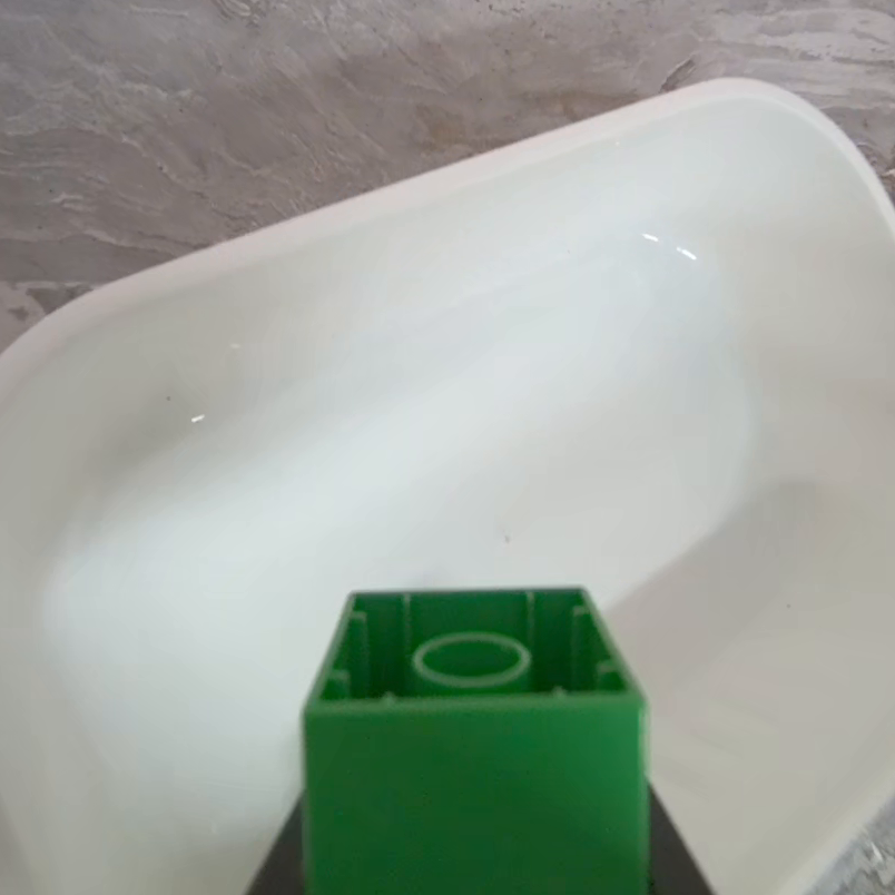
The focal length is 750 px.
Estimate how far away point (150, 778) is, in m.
0.168
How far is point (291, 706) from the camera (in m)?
0.185
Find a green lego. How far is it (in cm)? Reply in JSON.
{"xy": [475, 817], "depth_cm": 6.8}
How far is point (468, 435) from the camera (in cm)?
21.6
